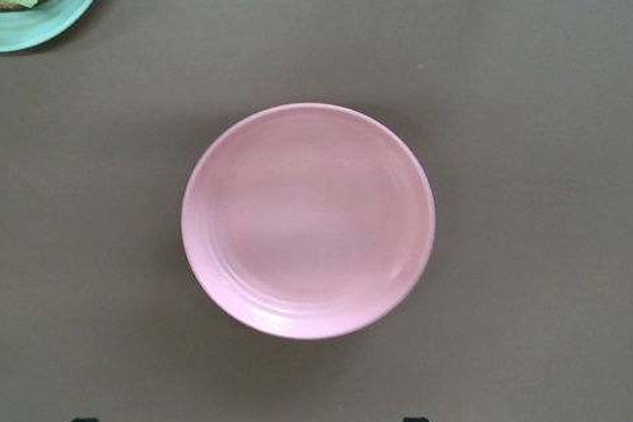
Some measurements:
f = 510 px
Not the length, the width: how wide is the pink plate located at (309, 218) (mm)? Just the number. 198
Give me the range from the camera to the pink plate located at (309, 218). Report lengths in mm. Just the number. 425
